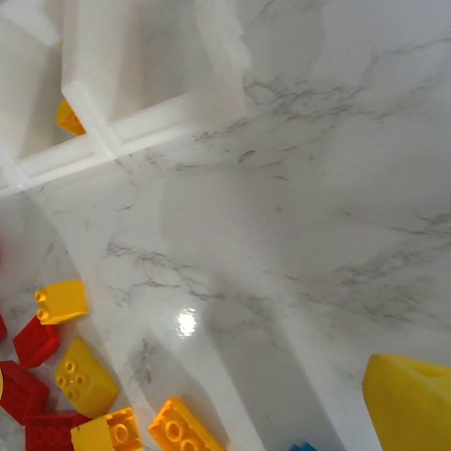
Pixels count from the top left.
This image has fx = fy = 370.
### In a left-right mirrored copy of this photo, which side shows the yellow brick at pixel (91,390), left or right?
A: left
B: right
B

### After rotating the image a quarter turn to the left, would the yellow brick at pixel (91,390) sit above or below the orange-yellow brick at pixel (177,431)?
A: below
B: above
A

